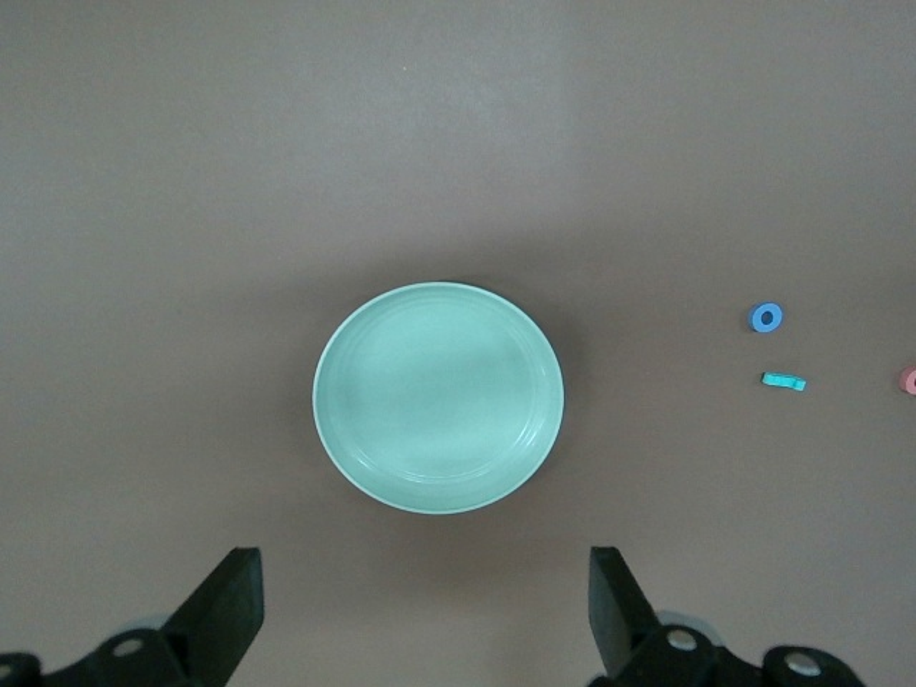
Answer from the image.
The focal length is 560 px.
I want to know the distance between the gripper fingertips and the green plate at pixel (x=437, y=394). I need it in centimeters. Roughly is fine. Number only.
29

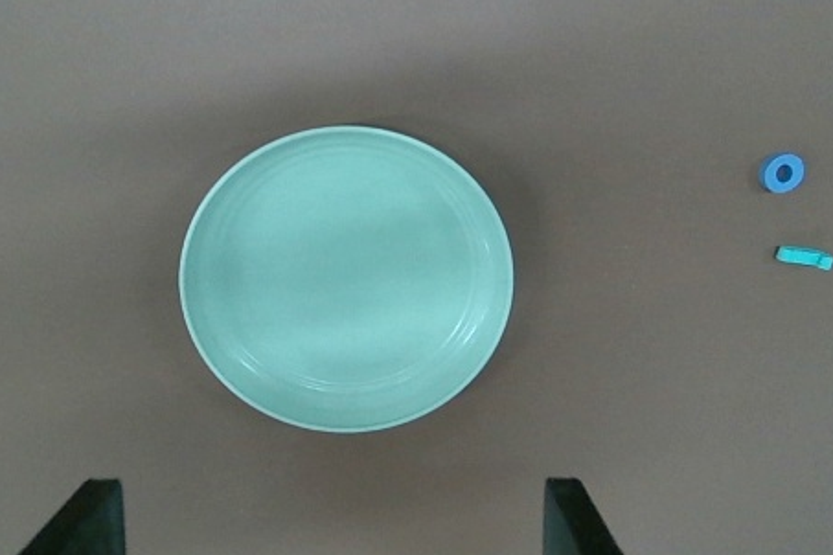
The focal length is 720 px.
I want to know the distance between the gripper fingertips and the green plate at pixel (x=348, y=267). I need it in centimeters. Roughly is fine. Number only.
28

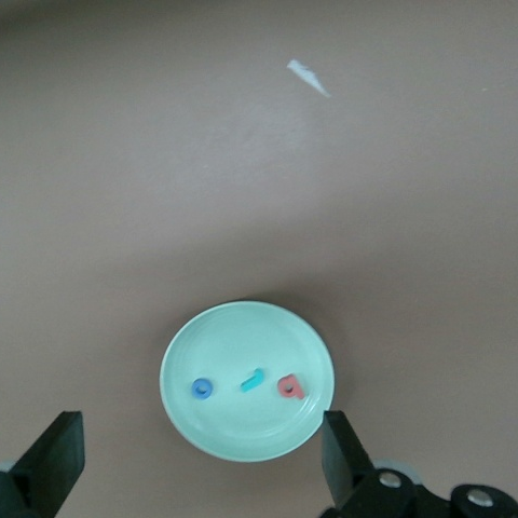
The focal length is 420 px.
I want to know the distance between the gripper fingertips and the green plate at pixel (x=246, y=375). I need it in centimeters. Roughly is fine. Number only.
34

